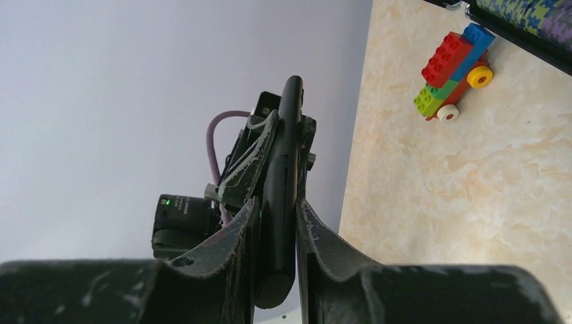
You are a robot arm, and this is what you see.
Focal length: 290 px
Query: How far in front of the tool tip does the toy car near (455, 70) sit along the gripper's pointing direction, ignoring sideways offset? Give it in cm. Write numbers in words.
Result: twenty-six centimetres
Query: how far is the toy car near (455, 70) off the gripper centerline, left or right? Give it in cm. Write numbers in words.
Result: twenty-three centimetres to the right
